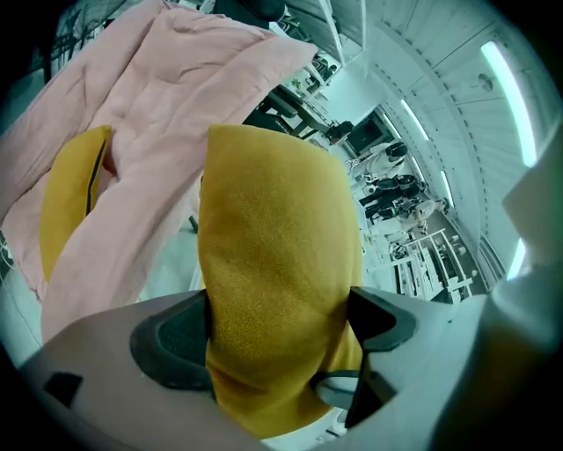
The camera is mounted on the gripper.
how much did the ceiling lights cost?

i can't tell what the lights cost from a photo.

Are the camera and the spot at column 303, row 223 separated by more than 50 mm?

Yes.

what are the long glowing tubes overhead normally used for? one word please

lighting

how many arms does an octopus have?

an octopus has eight arms.

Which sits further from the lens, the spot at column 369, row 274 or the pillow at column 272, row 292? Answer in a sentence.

The spot at column 369, row 274 is the more distant one.

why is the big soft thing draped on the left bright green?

it's not green, it's a pale pink.

